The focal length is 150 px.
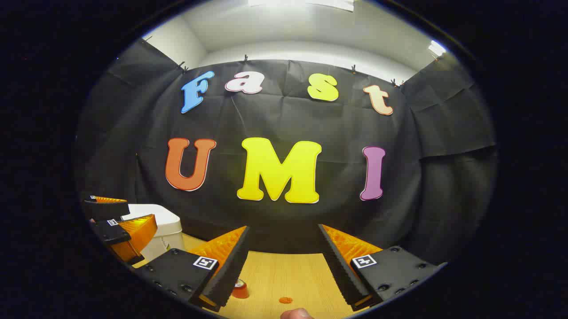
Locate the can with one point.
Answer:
(239,288)

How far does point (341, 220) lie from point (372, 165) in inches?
13.84

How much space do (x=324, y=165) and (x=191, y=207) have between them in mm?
692

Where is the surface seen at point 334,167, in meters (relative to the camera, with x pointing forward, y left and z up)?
(0.616, -0.222, -0.018)

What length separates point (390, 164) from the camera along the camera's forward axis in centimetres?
64.2

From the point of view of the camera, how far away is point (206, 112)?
629mm

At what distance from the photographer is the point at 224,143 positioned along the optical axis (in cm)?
62.5

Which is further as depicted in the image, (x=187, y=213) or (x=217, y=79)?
(x=217, y=79)

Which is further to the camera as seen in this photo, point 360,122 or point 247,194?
point 360,122

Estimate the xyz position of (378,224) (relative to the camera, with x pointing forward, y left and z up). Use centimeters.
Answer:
(61.3, -53.7, -39.9)

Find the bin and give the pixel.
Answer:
[166,230]

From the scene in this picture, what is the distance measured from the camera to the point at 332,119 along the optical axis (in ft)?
2.22

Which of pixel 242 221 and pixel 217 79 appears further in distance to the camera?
pixel 217 79

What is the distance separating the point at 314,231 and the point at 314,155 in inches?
16.21

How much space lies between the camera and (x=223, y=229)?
0.58 meters

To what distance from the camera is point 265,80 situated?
702mm

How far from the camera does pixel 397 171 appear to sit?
0.64 meters

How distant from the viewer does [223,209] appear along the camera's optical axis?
58.4 centimetres

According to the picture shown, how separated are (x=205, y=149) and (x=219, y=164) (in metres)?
0.11
